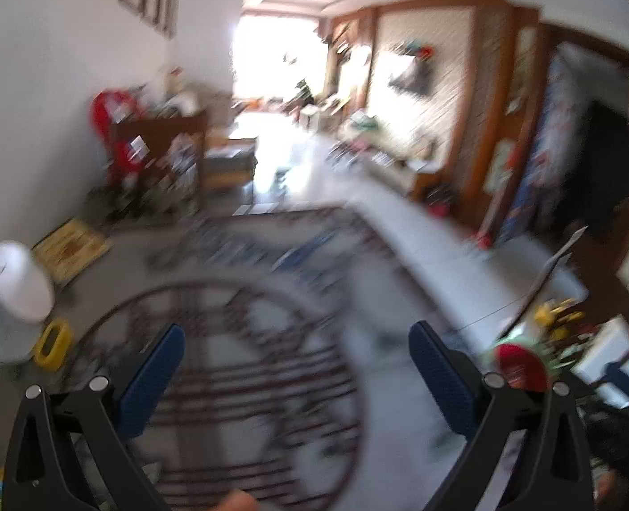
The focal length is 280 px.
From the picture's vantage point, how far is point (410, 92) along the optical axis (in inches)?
106.12

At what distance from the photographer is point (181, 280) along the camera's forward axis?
1.462 feet

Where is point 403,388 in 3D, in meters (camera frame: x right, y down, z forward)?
(0.128, 0.188, 0.341)

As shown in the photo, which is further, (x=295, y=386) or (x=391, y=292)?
(x=391, y=292)

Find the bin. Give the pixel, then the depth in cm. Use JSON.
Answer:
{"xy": [518, 363], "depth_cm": 52.8}

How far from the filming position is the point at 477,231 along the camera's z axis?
2.25 m

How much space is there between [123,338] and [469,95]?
2869 mm

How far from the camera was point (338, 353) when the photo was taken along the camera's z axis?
1.251ft

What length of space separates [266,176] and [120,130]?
2.05m

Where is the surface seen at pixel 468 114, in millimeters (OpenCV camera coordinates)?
(1466, -1298, 2027)

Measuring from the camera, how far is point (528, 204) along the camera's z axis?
211.7 cm

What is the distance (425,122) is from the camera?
2.67 meters

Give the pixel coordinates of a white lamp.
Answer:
(19, 282)

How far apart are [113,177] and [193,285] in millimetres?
792

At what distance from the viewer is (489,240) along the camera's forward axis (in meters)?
2.11

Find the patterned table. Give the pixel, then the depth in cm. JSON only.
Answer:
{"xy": [255, 323], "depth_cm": 40.4}

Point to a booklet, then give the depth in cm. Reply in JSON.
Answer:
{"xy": [72, 245], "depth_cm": 44.8}

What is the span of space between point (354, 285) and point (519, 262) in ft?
8.00

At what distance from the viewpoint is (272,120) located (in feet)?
16.48

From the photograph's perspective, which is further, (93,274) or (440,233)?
(440,233)

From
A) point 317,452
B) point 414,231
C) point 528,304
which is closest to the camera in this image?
point 317,452
